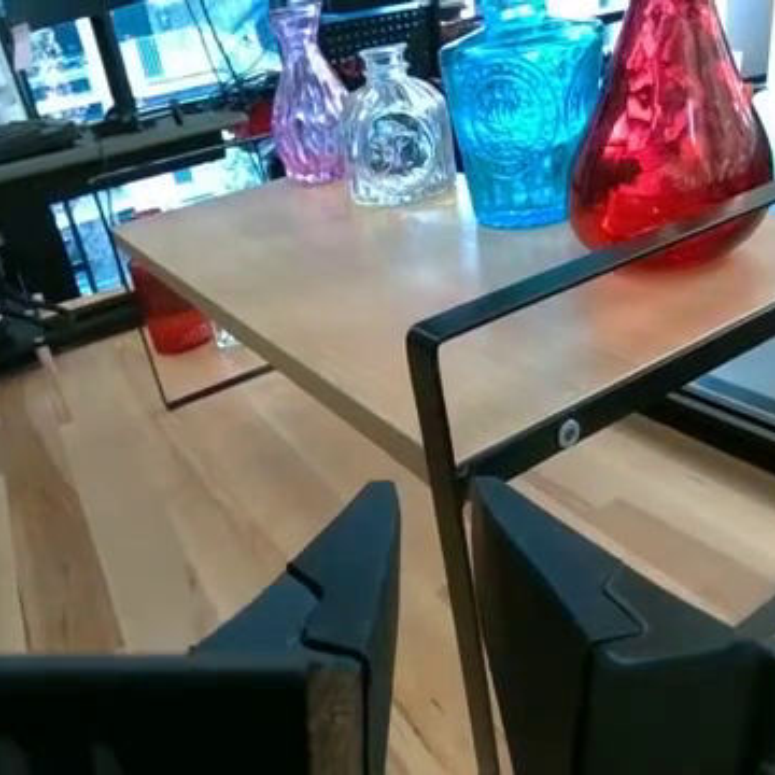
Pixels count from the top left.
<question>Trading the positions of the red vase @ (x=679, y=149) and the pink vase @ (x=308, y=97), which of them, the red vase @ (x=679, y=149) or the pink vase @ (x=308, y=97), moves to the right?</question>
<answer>the pink vase</answer>
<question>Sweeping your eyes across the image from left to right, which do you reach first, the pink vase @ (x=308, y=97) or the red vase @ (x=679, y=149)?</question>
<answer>the pink vase</answer>
